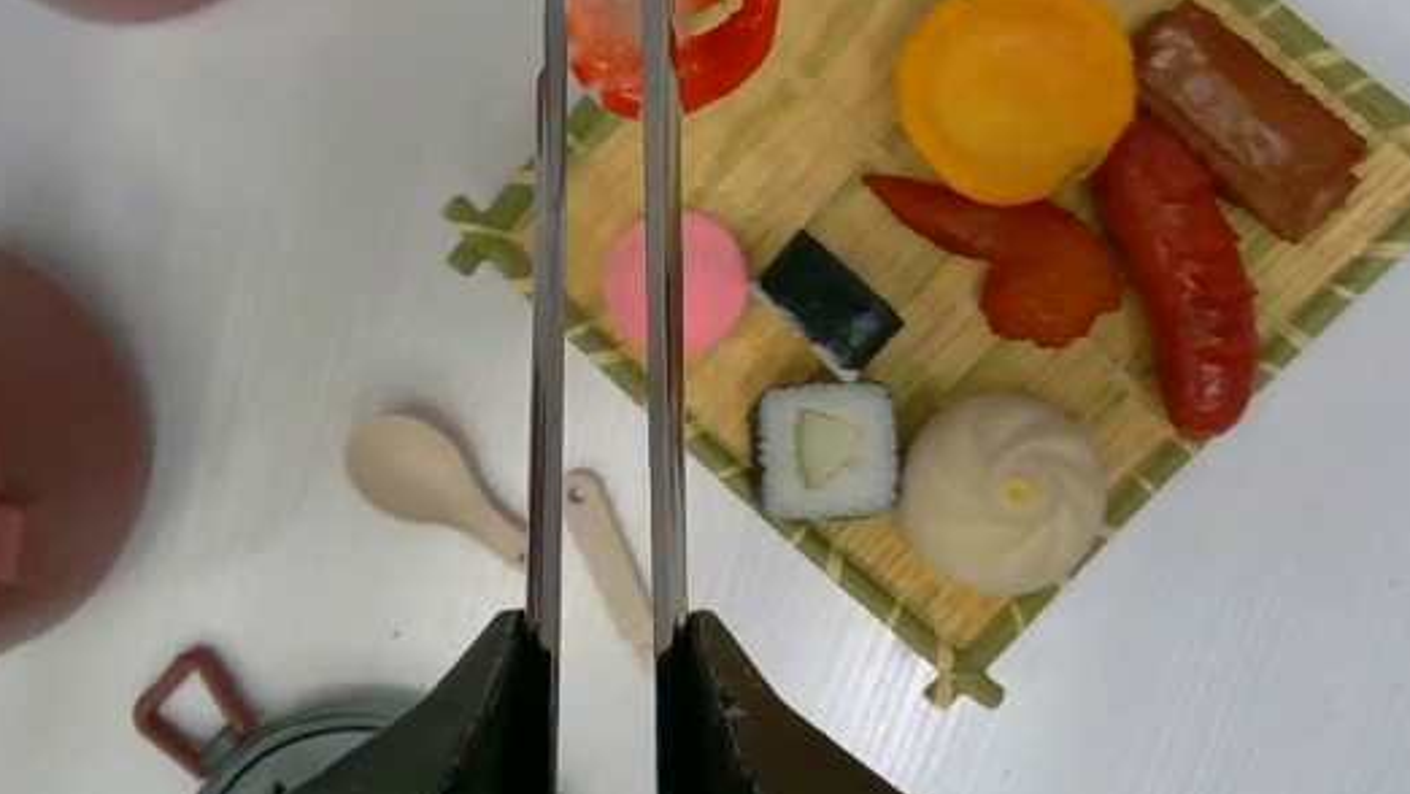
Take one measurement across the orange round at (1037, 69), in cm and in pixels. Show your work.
True size ≈ 6.3 cm
Edges: (923, 156), (1113, 13)
Apparent size = √((1113 - 923)² + (156 - 13)²) = 238 px
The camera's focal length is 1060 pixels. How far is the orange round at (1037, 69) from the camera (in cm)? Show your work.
Distance from the camera = focal length · true size / apparent size = 1060 · 6.3 / 238 = 28.1 cm
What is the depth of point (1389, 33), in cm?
30.8
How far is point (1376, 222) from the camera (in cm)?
30.1
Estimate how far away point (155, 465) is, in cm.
36.5
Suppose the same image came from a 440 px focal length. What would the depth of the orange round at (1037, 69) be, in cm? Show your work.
Distance from the camera = focal length · true size / apparent size = 440 · 6.3 / 238 = 11.6 cm
